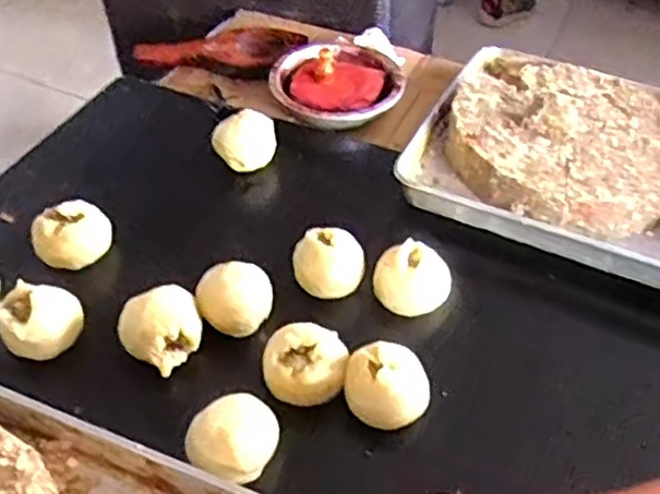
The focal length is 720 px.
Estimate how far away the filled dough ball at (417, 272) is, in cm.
77.5
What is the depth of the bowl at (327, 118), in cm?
104.0
